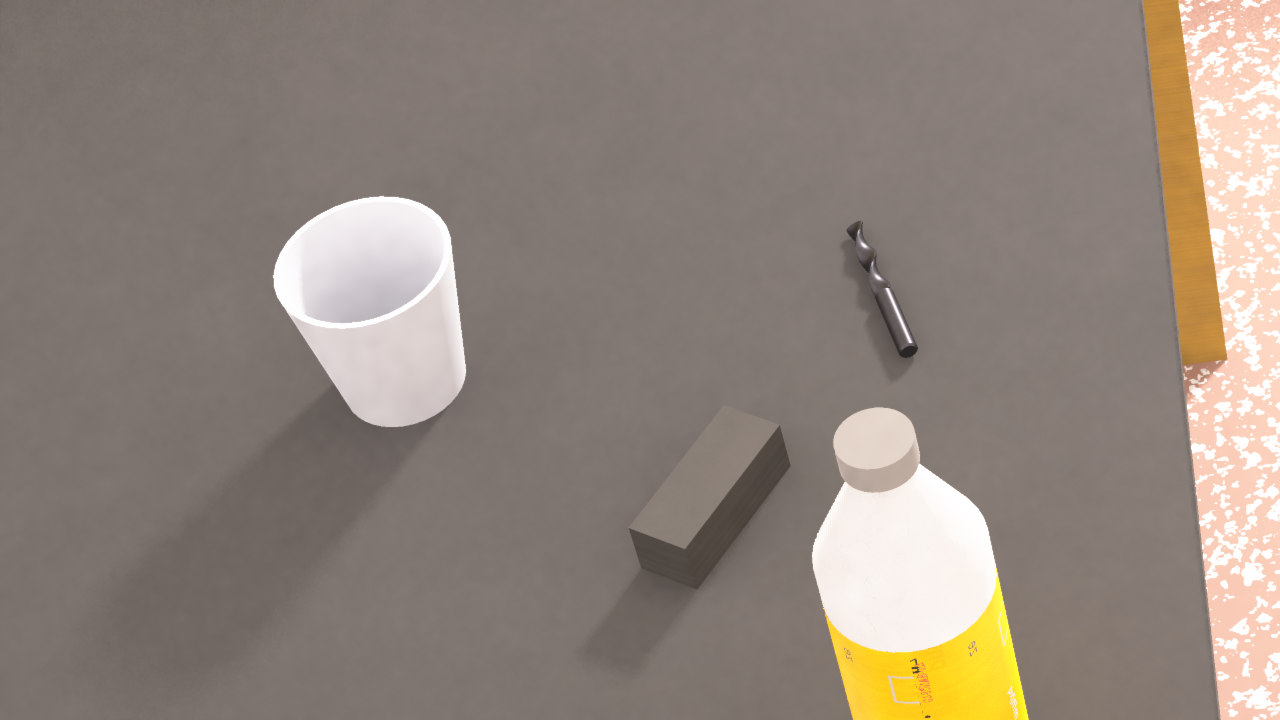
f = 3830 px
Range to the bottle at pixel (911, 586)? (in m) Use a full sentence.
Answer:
The camera is separated from the bottle at pixel (911, 586) by 1.41 m.
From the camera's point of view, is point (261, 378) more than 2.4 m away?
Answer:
No
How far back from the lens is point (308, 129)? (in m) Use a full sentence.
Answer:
From the look of it, point (308, 129) is 1.89 m from the camera.
